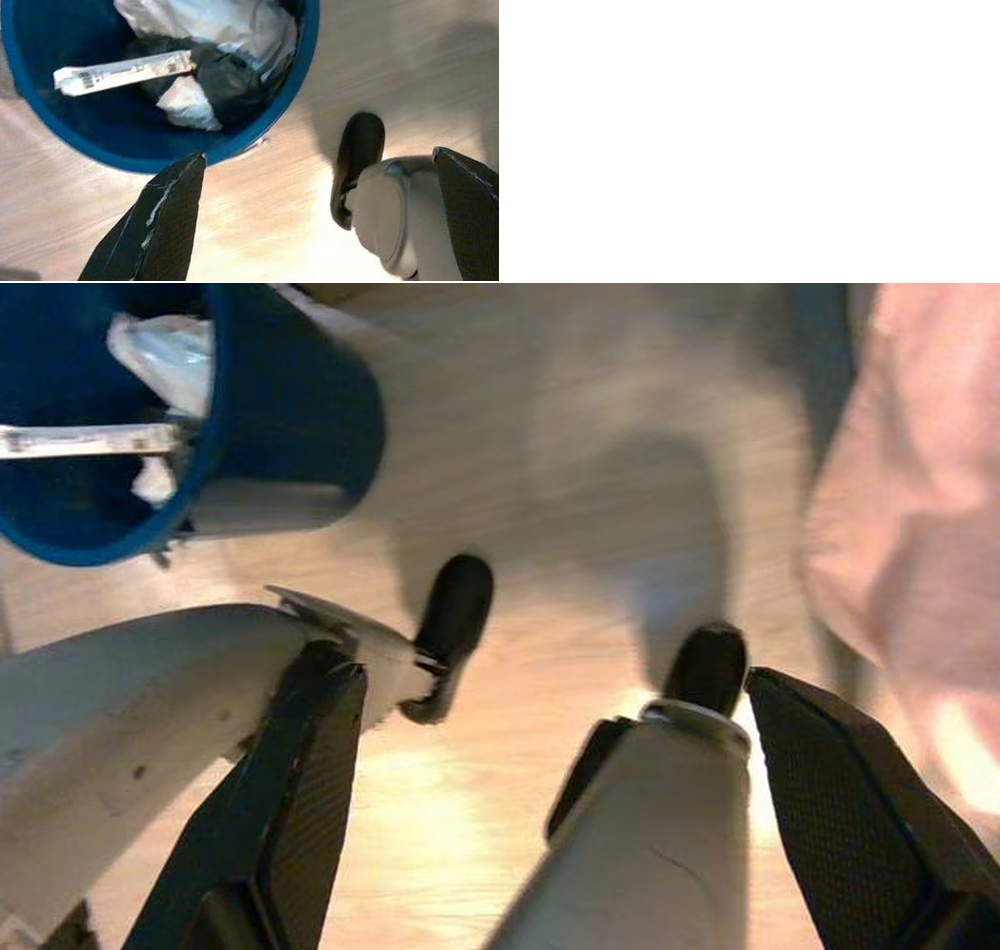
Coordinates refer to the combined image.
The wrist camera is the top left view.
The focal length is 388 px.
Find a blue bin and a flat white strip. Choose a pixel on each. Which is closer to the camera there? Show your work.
Blue bin: at (80, 132), depth ≈ 36.0 cm
Flat white strip: at (123, 72), depth ≈ 40.0 cm
Depths: 36.0 < 40.0
Closer to the camera: blue bin
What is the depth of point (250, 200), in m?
0.612
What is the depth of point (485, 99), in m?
0.612
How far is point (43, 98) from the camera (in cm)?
35.7
